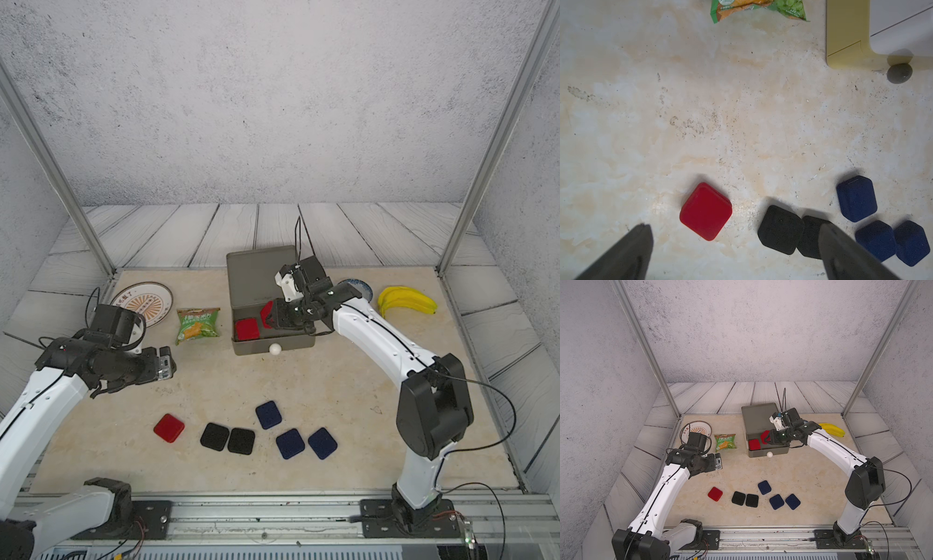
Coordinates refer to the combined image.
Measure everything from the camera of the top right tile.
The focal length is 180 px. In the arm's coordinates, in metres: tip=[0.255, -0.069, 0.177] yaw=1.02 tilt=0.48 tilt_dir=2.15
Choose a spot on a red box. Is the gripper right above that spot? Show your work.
Red box: at (705, 211)
Going straight down, the gripper lands at: (704, 159)
Gap right in the picture: about -0.002 m
Gap up in the picture: about -0.061 m
Picture right, in the arm's axes = (cos(yaw), sin(yaw)) = (cos(1.02), sin(1.02)) = (0.523, 0.852)
Picture up, in the arm's axes = (-sin(yaw), cos(yaw)) = (-0.852, 0.523)
Move = gap right * picture right + gap up * picture up = -0.002 * (0.523, 0.852) + (-0.061) * (-0.852, 0.523) = (0.051, -0.034) m
Target = tip + move = (0.255, -0.069) + (0.051, -0.034) = (0.306, -0.103) m
Length of the move = sqrt(0.051^2 + (-0.034)^2) = 0.061 m
Lined up (within 0.02 m)? 0.061 >= 0.02, so no
